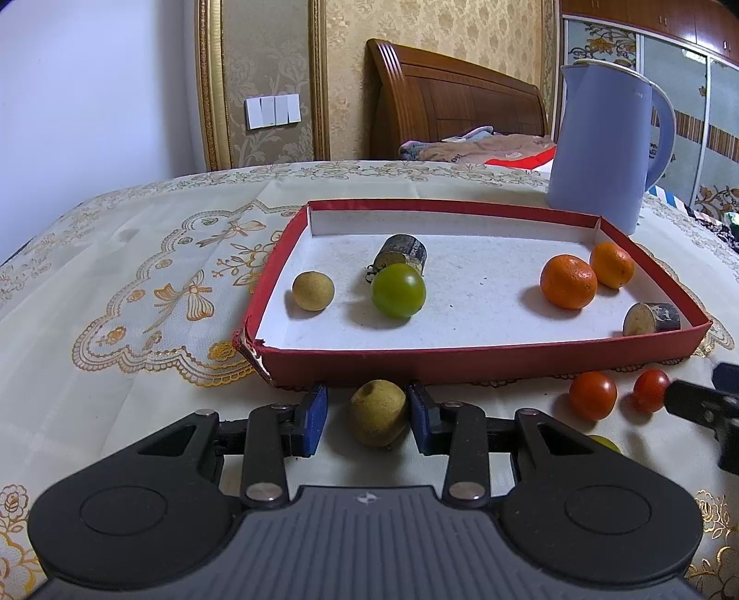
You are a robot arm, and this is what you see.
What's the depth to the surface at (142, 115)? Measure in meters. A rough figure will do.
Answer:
0.66 meters
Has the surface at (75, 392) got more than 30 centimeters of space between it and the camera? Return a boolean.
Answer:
false
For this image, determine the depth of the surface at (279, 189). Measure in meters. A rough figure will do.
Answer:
0.45 meters
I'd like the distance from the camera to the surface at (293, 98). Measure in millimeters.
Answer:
867 millimeters
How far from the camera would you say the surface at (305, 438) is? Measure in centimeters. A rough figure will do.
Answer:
10 centimeters
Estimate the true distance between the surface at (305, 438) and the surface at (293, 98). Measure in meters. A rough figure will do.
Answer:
1.03 meters
